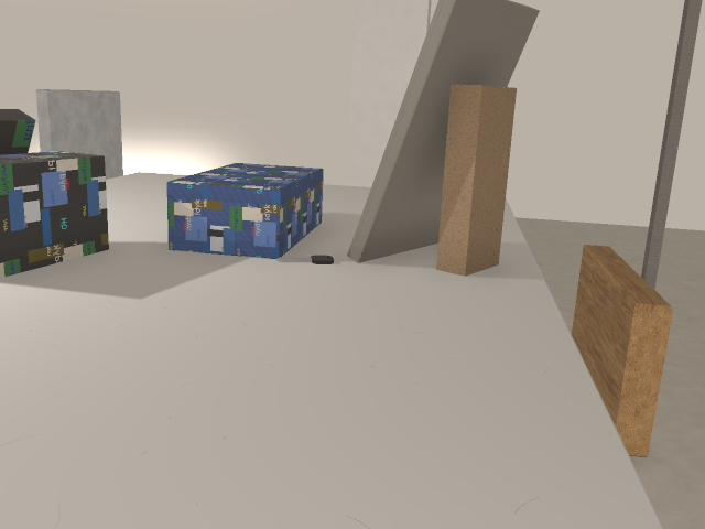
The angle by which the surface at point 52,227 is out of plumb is 0 deg.
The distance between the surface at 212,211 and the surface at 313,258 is 106 mm.
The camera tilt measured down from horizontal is 14 deg.
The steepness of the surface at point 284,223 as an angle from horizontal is 90 deg.
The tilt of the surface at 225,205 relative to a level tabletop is 90 deg.
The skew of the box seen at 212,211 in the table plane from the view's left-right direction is 81 deg.
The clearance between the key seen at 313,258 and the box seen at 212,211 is 4 mm.
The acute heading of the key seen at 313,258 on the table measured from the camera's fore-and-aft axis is 80 deg.
